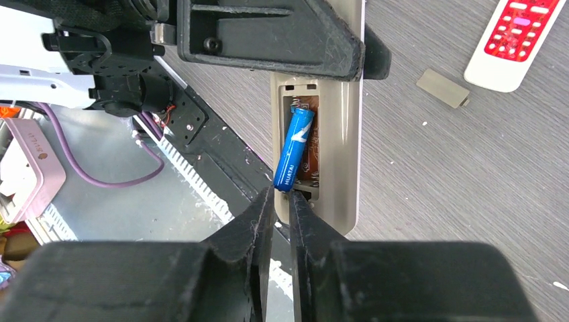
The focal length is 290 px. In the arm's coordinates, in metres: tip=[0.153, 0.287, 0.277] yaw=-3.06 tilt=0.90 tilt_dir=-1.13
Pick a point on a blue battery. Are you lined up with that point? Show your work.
Blue battery: at (302, 115)
Where the gripper would land if it went straight down: (281, 194)
Gap right in the image ~ 0.012 m
Gap up in the image ~ 0.040 m
Image right, in the arm's axes = (cos(yaw), sin(yaw)) = (cos(-3.06), sin(-3.06)) = (-0.997, -0.082)
Image up, in the arm's axes = (-sin(yaw), cos(yaw)) = (0.082, -0.997)
Move = gap right * image right + gap up * image up = 0.012 * (-0.997, -0.082) + 0.040 * (0.082, -0.997) = (-0.009, -0.041) m
Target = tip + move = (0.153, 0.287) + (-0.009, -0.041) = (0.144, 0.246) m
Distance to move = sqrt((-0.009)**2 + (-0.041)**2) = 0.042 m
Lined up (within 0.02 m)? 0.042 >= 0.02, so no
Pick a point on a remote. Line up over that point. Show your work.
Remote: at (522, 19)
Where the gripper would land if it went straight down: (281, 194)
Gap right in the image ~ 0.160 m
Gap up in the image ~ 0.155 m
Image right, in the arm's axes = (cos(yaw), sin(yaw)) = (cos(-3.06), sin(-3.06)) = (-0.997, -0.082)
Image up, in the arm's axes = (-sin(yaw), cos(yaw)) = (0.082, -0.997)
Move = gap right * image right + gap up * image up = 0.160 * (-0.997, -0.082) + 0.155 * (0.082, -0.997) = (-0.147, -0.168) m
Target = tip + move = (0.153, 0.287) + (-0.147, -0.168) = (0.006, 0.119) m
Distance to move = sqrt((-0.147)**2 + (-0.168)**2) = 0.223 m
Lined up to begin with (within 0.02 m)? 0.223 >= 0.02, so no
